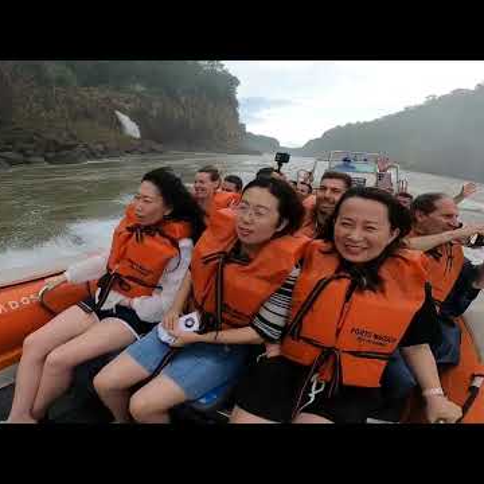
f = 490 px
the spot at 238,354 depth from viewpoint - 1.90 m
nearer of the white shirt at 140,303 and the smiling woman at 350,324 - The smiling woman
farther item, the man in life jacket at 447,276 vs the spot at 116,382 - The man in life jacket at 447,276
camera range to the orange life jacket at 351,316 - 1.65 m
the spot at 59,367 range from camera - 1.97 m
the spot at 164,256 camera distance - 2.12 m
